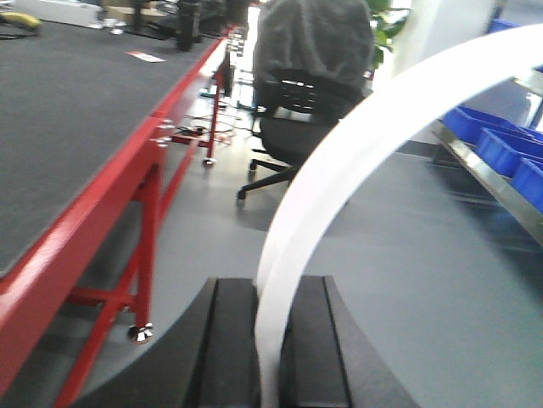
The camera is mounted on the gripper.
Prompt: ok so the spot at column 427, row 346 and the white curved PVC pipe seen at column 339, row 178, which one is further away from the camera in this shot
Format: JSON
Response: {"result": "spot at column 427, row 346"}

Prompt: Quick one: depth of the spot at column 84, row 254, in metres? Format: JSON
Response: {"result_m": 0.576}

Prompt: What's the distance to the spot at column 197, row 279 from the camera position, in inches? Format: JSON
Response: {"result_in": 65.1}

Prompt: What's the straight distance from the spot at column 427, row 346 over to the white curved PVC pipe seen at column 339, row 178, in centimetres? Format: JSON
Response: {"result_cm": 169.2}

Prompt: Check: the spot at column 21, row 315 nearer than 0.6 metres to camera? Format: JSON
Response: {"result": true}

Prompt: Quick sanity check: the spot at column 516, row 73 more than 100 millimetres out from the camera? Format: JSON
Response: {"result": false}

